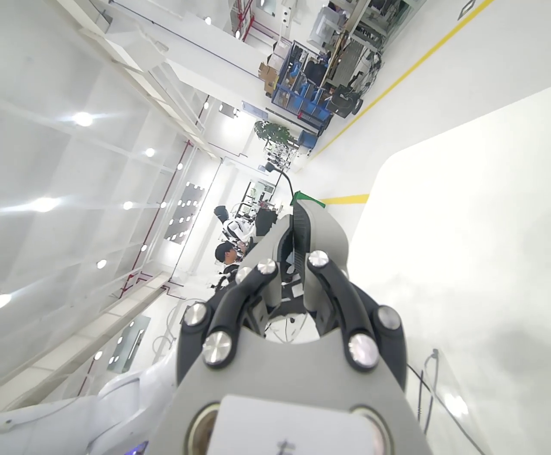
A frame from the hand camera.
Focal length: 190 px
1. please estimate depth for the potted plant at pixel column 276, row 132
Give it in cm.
533.2 cm
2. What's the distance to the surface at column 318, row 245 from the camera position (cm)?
9.7 cm
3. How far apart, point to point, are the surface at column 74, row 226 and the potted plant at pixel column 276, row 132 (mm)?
5236 mm
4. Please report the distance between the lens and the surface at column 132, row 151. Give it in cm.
511.1 cm
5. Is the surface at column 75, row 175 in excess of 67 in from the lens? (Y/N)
Y
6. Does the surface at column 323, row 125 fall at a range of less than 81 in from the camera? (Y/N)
N
